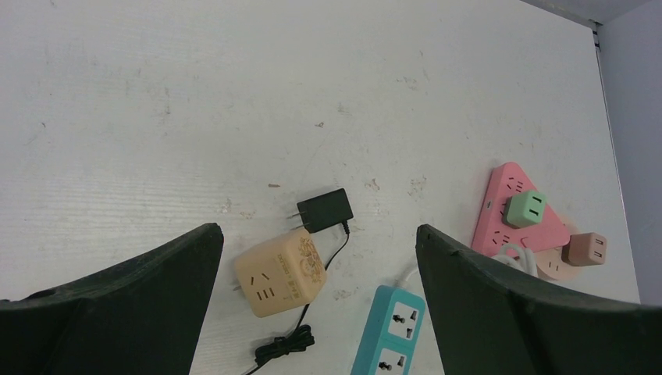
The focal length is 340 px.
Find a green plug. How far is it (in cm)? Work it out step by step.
Position in the image: (524, 207)
Edge pixels: (520, 227), (529, 191)
Size in pixels = √((529 − 520)² + (227 − 191)²) = 37 px
Real size ≈ 4.8 cm
Distance from the camera = focal length × real size ÷ size in pixels = 340 × 4.8 ÷ 37 = 44.1 cm
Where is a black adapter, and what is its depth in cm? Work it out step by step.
Position in the image: (325, 210)
Edge pixels: (302, 220), (349, 204)
Size in pixels = √((349 − 302)² + (220 − 204)²) = 50 px
Real size ≈ 5.5 cm
Distance from the camera = focal length × real size ÷ size in pixels = 340 × 5.5 ÷ 50 = 37.4 cm
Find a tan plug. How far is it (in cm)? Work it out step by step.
Position in the image: (279, 269)
Edge pixels: (243, 290), (320, 259)
Size in pixels = √((320 − 243)² + (290 − 259)²) = 83 px
Real size ≈ 7.3 cm
Distance from the camera = focal length × real size ÷ size in pixels = 340 × 7.3 ÷ 83 = 29.9 cm
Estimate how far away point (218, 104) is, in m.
0.35
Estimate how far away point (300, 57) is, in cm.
39.5
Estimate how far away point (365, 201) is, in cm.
40.5
